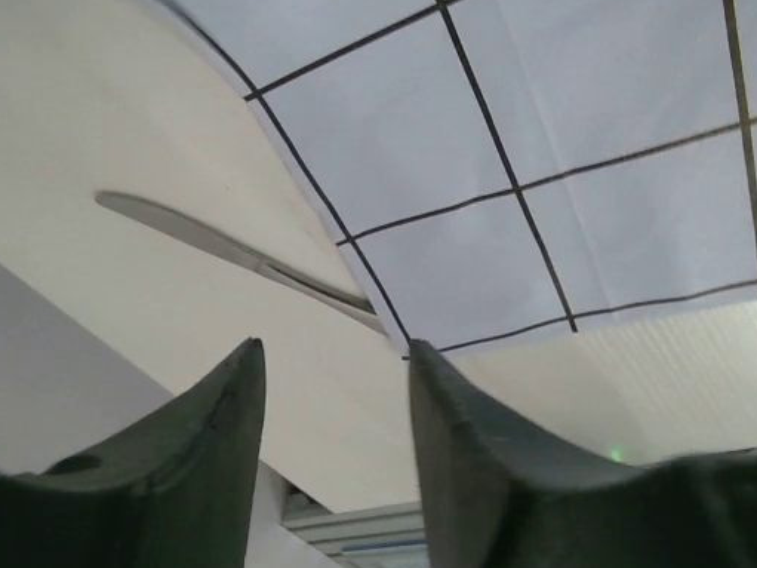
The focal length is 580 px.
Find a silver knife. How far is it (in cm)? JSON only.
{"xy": [237, 249], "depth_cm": 30.8}
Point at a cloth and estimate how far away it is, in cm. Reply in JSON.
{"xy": [532, 116], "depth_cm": 22.4}
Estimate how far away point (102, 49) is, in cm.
24.4
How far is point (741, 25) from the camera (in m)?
0.188
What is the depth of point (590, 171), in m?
0.235
